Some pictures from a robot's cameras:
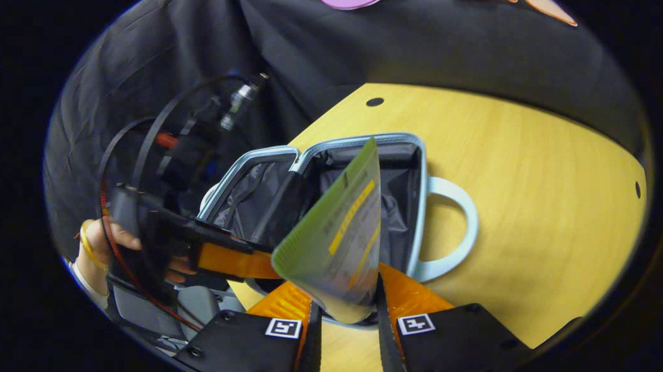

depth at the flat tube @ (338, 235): 6.7cm.
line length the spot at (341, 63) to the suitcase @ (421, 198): 58.7cm.
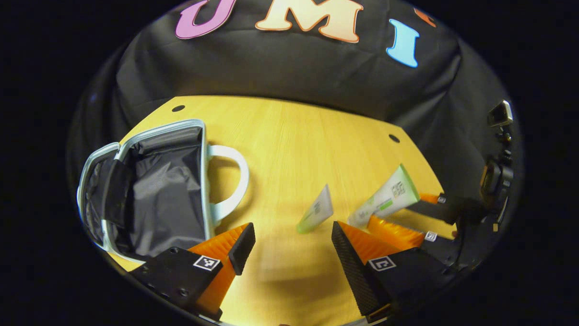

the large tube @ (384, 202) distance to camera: 16.8cm.
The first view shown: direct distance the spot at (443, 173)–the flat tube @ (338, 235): 30.6cm.
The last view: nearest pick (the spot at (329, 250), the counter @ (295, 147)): The spot at (329, 250).
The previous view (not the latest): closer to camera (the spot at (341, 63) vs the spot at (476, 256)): The spot at (476, 256).
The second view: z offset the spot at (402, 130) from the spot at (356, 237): 50.3cm.
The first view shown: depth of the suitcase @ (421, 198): 22.5cm.
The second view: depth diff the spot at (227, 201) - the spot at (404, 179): 6.8cm.
